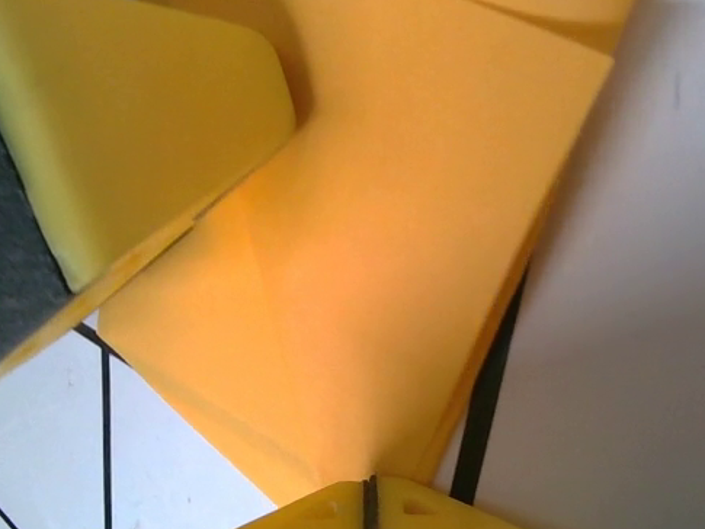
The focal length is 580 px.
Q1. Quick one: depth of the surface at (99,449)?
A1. Roughly 15.5 cm.

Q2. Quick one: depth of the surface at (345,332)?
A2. Roughly 9.2 cm.

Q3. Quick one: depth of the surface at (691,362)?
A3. Roughly 6.3 cm.

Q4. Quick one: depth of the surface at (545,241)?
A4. Roughly 7.1 cm.

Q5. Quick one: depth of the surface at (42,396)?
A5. Roughly 17.3 cm.

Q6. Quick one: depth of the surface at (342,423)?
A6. Roughly 9.5 cm.

